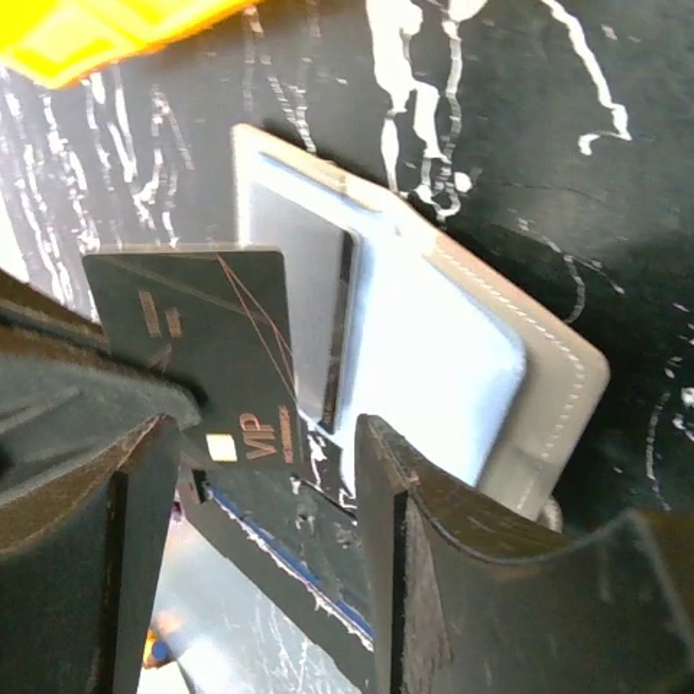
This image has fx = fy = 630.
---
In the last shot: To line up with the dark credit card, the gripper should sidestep left.
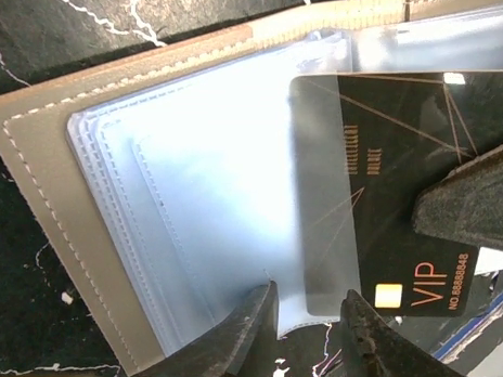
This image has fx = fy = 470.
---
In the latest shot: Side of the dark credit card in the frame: right.
